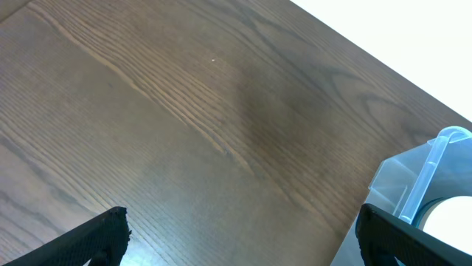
<question>Do I correct left or right to get aligned with the container near 425,174?</question>
<answer>right</answer>
<question>What's the distance to the container near 425,174 from the camera position? Answer in cm. Number only.</question>
<answer>28.9</answer>
